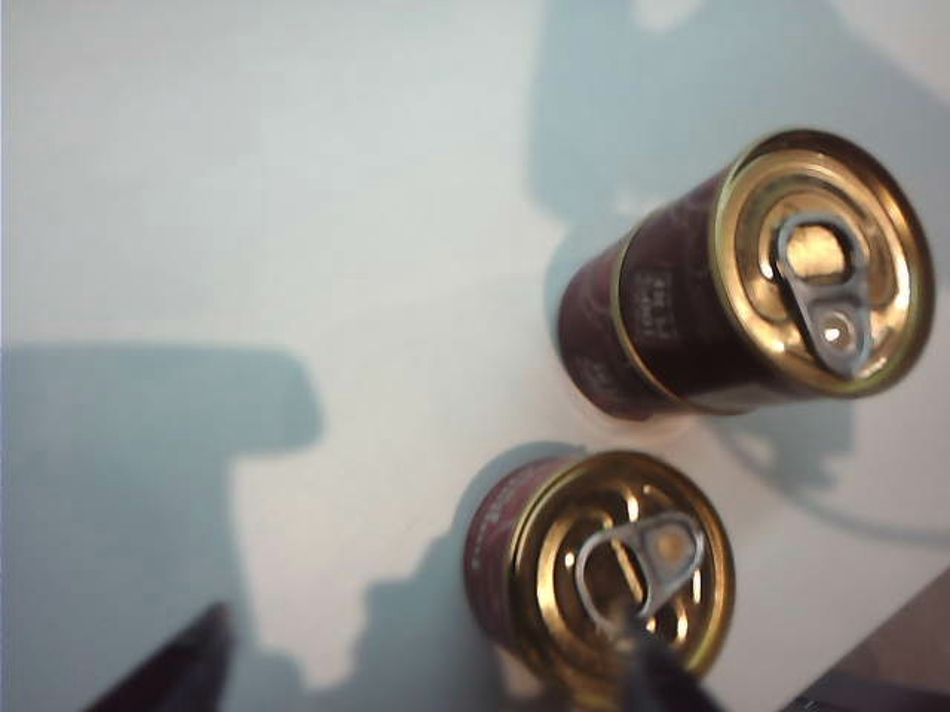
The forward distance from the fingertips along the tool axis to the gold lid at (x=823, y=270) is 6.1 centimetres.
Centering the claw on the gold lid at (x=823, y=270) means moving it 7.5 centimetres right and 3.0 centimetres up.
